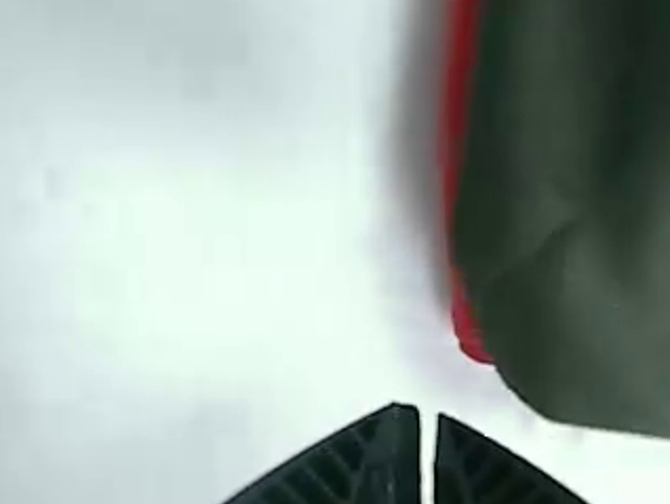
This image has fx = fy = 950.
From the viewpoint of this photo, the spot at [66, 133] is 18.3 cm away.
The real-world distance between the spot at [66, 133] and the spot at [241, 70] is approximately 3.5 cm.
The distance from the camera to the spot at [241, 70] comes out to 17.4 cm.
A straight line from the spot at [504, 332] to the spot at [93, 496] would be 10.6 cm long.
